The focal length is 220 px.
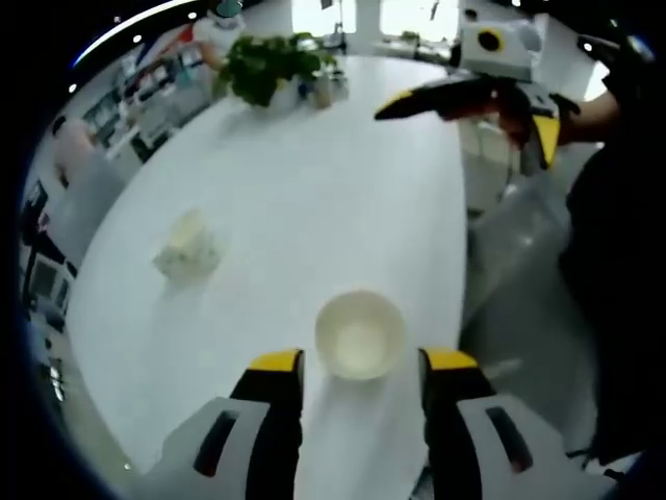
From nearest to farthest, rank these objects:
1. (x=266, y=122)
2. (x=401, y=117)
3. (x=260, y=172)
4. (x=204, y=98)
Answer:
(x=401, y=117)
(x=260, y=172)
(x=266, y=122)
(x=204, y=98)

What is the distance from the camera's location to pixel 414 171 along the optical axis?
412 millimetres

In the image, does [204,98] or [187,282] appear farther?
[204,98]

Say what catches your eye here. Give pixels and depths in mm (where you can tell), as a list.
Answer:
- white paper cup (359,333): 165 mm
- round white table (312,188): 390 mm
- potted green plant (273,65)

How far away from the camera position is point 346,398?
221mm

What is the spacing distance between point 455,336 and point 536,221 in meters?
0.19

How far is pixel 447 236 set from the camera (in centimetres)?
33.0

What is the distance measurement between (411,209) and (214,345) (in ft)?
1.22

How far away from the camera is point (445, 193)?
381 mm

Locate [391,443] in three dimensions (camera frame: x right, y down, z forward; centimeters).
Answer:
(4.2, 21.9, 18.9)

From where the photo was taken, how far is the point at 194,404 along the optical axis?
0.651ft

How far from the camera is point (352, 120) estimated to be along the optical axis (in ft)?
1.75

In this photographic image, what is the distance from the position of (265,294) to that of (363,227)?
0.579 feet

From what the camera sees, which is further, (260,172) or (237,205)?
(260,172)

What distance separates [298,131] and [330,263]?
1.349 feet

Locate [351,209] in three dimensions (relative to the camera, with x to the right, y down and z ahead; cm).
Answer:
(-0.8, -7.6, 36.0)

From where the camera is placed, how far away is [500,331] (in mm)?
232

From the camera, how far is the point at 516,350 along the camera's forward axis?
198mm
